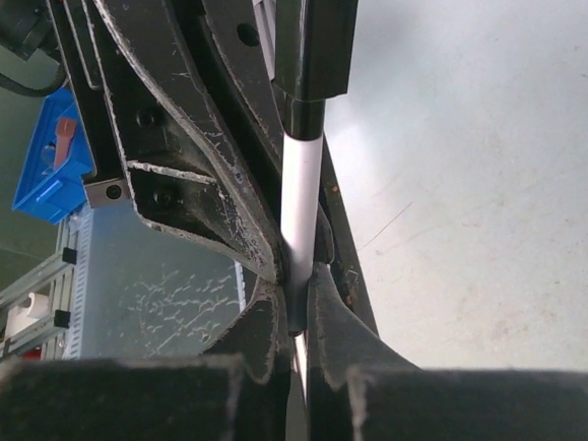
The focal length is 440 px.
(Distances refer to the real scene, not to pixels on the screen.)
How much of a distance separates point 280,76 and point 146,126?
80 millimetres

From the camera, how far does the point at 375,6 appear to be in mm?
582

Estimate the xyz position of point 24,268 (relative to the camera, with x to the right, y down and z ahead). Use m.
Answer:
(-1.017, 0.182, 1.667)

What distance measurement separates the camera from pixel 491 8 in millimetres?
469

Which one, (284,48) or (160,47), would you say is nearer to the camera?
(284,48)

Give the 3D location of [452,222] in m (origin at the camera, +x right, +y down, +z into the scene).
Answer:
(0.150, 0.001, 0.410)

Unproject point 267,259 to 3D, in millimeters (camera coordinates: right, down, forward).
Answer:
(-7, 11, 123)

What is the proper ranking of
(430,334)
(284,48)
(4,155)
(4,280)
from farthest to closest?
(4,280) > (4,155) > (430,334) > (284,48)

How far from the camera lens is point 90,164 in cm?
80.3

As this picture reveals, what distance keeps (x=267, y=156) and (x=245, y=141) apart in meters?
0.011

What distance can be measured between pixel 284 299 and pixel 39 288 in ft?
2.920

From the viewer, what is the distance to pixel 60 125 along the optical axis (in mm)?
776

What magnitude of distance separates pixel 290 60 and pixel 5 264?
187.4 centimetres

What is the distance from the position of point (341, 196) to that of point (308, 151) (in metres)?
0.404

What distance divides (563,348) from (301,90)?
330 mm

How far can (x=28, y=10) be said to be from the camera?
0.194 meters

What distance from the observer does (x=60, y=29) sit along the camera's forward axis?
6.19 inches

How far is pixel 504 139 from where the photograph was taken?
407 millimetres

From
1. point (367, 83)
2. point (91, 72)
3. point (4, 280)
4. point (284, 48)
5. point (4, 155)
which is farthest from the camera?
point (4, 280)

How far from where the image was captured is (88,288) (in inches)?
29.36

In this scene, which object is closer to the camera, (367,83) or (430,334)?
(430,334)

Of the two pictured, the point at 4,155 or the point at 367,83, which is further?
the point at 4,155

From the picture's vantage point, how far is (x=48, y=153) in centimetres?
84.1
